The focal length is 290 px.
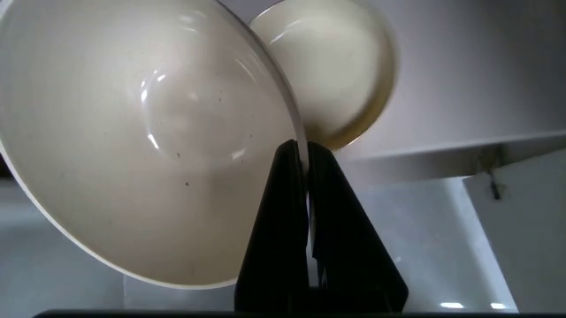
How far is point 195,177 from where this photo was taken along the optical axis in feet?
0.634

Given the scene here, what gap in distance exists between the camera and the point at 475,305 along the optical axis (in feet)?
1.807

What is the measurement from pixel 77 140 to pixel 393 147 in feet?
0.764

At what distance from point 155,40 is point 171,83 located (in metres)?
0.027

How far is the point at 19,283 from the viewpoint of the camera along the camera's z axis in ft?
1.904

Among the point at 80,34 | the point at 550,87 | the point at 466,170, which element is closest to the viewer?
the point at 80,34

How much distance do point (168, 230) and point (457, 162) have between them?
476mm

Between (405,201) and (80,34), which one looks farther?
(405,201)

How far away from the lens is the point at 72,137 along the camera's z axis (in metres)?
0.175

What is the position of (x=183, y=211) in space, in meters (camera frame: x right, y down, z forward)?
(-0.063, 0.034, 0.189)

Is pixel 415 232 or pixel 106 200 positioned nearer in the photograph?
pixel 106 200

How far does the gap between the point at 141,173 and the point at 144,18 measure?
0.311ft

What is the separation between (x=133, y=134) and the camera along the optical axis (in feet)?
0.630

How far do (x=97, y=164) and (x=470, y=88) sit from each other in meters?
0.286

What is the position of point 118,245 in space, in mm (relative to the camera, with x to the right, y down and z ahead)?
(-96, 50, 171)

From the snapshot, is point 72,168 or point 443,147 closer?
point 72,168

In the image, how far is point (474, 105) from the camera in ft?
0.782

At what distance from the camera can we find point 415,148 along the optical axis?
247 millimetres

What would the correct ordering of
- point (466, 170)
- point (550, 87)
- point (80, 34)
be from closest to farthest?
point (80, 34)
point (550, 87)
point (466, 170)

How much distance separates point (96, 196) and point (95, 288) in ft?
2.342

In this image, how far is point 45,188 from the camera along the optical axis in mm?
163

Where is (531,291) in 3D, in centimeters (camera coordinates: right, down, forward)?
(30.2, 15.8, 35.2)

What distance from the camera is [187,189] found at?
0.636 ft
